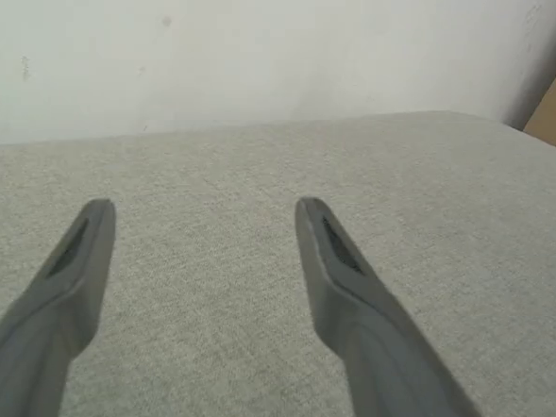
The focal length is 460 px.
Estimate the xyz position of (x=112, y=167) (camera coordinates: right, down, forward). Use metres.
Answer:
(-0.102, -0.025, 0.276)

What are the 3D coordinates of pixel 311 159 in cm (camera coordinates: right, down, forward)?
(2.5, -3.6, 34.8)

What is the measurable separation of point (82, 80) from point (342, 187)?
0.817 ft

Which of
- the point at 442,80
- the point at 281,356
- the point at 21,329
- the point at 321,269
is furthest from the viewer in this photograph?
the point at 442,80

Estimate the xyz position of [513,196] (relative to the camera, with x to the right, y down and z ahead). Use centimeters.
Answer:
(16.9, -1.0, 35.5)

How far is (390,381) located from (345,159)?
29.5 centimetres

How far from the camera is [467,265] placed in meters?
0.26

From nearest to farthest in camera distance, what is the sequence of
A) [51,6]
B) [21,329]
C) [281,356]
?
[21,329]
[281,356]
[51,6]

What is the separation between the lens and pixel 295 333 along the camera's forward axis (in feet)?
0.63

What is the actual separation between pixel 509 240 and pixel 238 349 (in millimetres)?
194

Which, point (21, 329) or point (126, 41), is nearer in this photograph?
point (21, 329)

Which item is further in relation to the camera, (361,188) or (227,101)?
(227,101)

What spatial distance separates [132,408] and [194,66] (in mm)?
377

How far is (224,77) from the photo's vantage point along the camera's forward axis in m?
0.49

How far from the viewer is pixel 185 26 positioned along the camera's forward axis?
0.42 m

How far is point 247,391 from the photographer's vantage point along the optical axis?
0.543 feet

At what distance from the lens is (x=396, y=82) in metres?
0.72

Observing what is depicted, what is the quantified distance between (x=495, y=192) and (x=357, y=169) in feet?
0.33

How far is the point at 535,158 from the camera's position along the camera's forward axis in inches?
17.22

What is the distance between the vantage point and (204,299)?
7.72 inches

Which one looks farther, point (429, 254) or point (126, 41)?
point (126, 41)

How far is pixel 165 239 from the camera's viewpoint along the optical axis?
0.22 metres

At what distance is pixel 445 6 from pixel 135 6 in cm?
49.9
